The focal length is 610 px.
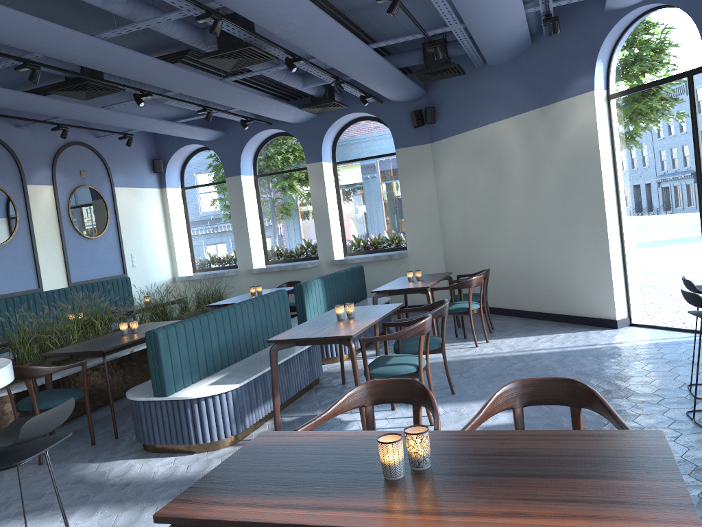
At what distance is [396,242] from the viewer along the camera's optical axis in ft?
34.7

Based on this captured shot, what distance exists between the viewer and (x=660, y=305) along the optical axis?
659 cm

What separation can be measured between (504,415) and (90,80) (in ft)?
18.1

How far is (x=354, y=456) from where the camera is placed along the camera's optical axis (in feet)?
6.71

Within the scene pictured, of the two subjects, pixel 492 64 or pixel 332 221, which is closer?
pixel 492 64

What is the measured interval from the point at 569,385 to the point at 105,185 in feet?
30.4

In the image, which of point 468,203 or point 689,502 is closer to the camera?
point 689,502

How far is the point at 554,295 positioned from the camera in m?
7.72

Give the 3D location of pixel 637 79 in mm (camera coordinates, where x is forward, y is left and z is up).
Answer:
(6462, -3042, 1957)

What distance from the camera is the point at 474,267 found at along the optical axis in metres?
9.13

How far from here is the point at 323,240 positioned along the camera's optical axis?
1051 centimetres

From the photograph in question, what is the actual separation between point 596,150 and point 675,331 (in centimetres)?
213

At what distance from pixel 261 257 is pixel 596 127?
6504 mm

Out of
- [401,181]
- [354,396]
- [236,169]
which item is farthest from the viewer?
[236,169]

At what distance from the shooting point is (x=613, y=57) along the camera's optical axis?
6685 millimetres

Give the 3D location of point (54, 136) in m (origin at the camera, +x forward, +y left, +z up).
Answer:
(9.18, 4.48, 1.92)

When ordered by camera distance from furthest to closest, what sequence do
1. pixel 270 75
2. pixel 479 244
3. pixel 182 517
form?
pixel 479 244
pixel 270 75
pixel 182 517

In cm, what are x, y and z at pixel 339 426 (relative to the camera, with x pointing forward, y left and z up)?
(471, 9, -126)

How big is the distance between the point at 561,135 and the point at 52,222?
7.20 meters

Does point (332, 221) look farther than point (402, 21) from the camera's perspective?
Yes

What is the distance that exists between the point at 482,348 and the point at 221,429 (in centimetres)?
333

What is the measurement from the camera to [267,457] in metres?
2.14

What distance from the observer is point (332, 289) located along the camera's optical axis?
7.71 metres
